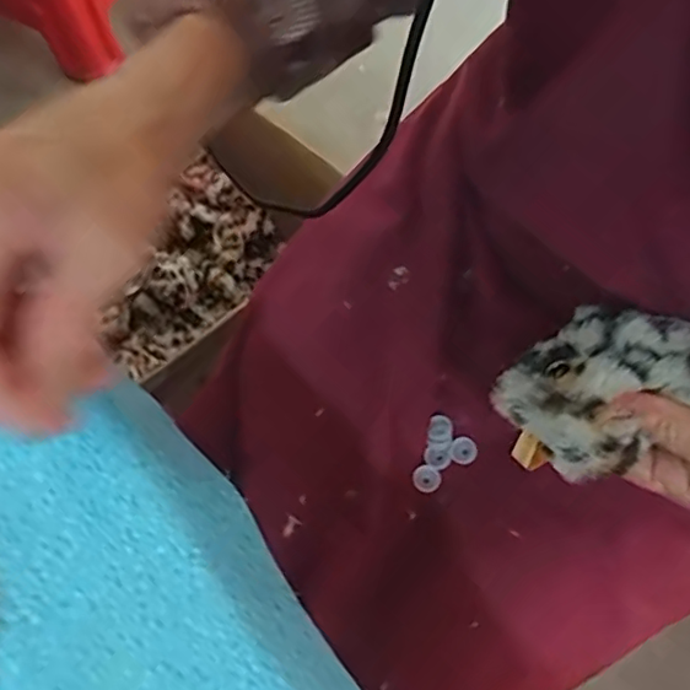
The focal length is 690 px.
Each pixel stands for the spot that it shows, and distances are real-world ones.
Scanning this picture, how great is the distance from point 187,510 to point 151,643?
48mm

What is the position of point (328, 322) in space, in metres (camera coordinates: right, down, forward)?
(-0.011, -0.014, 0.442)

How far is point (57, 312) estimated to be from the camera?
220 millimetres

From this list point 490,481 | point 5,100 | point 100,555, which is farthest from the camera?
point 5,100

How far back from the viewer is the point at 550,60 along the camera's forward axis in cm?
30.5

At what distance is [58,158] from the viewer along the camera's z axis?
21.1cm

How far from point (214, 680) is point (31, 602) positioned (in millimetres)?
71

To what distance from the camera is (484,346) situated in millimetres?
438

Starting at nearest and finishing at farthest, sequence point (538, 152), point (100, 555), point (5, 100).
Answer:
point (100, 555) < point (538, 152) < point (5, 100)

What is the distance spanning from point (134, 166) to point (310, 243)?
0.23 m

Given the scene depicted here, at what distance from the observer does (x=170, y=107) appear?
0.24 metres

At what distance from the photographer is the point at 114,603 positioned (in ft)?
0.81

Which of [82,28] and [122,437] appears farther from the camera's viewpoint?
[82,28]

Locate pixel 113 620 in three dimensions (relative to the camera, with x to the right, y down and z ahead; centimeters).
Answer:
(-8.2, 9.7, 24.5)

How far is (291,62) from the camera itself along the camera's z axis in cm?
33.8

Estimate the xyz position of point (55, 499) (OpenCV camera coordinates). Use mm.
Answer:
(-109, 58, 262)

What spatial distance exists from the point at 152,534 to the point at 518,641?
8.19 inches

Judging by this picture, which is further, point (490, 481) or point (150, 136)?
point (490, 481)

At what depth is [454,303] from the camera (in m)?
0.43

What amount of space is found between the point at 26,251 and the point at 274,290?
0.25 meters

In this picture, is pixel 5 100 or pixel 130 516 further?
pixel 5 100

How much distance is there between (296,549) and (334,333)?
5.24 inches

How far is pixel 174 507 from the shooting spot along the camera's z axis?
0.865 ft
